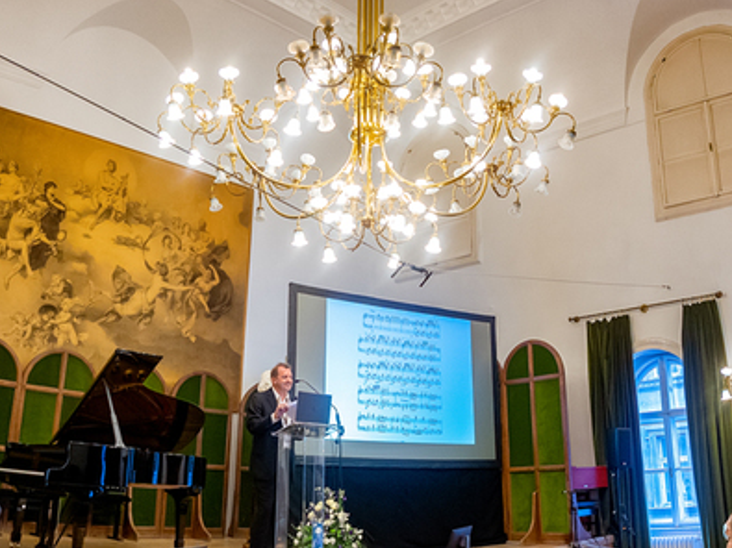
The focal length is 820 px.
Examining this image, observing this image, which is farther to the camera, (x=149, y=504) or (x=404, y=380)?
(x=404, y=380)

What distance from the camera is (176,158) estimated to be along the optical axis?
10009 millimetres

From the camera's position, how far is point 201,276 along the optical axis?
976cm

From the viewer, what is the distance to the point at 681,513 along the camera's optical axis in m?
9.51

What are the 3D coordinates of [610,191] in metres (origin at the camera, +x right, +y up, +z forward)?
(3.22, 1.04, 10.72)

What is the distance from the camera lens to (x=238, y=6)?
35.2 feet

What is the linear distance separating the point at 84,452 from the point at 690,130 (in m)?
8.30

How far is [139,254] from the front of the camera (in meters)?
9.38

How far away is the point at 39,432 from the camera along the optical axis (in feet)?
27.3

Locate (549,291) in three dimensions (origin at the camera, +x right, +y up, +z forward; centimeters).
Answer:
(248, -27, 1093)

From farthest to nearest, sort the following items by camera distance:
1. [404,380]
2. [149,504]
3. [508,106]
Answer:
[404,380] → [149,504] → [508,106]

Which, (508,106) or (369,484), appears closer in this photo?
(508,106)

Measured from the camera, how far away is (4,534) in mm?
7141

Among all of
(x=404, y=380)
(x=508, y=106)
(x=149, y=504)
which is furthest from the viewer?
(x=404, y=380)

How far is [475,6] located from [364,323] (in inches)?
175

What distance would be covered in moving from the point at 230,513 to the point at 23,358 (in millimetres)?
2696

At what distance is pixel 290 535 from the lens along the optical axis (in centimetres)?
690

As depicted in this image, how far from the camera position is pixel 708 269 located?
9715 millimetres

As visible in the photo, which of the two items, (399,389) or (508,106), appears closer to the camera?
(508,106)

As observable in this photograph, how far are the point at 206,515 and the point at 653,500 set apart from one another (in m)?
5.36

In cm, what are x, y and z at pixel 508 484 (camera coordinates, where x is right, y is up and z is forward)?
(182, -268, 1010)

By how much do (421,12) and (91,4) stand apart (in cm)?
423

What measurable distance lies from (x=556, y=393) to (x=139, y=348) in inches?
196
